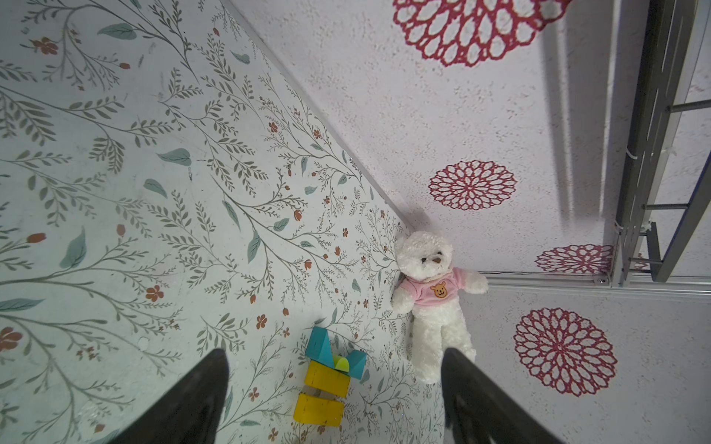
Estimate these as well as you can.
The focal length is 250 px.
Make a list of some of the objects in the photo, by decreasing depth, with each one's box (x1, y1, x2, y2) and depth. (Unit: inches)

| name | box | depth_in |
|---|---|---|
| white teddy bear | [392, 231, 488, 384] | 22.6 |
| teal block | [346, 350, 367, 380] | 16.9 |
| yellow block | [334, 356, 350, 373] | 15.4 |
| teal block | [305, 326, 334, 369] | 14.6 |
| yellow block | [305, 360, 351, 397] | 14.5 |
| yellow block | [293, 393, 344, 427] | 13.9 |

